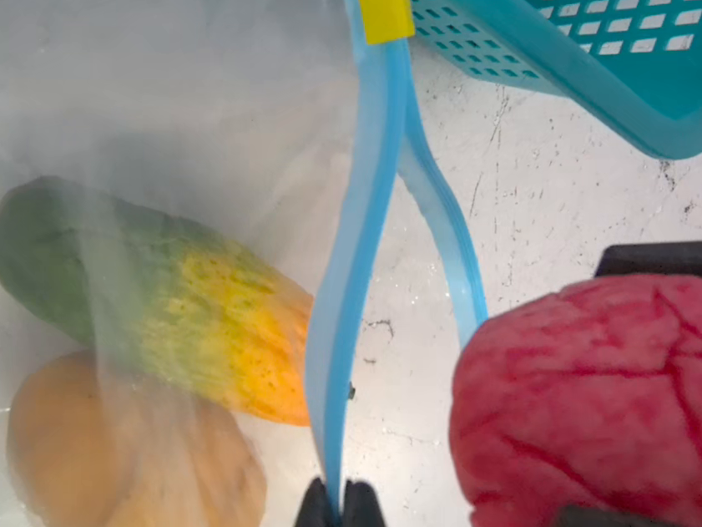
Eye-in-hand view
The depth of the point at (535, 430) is 0.10 m.
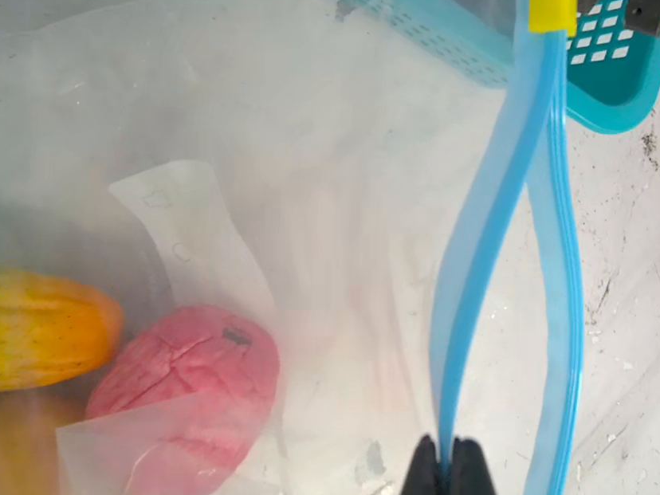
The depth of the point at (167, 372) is 0.24 m.
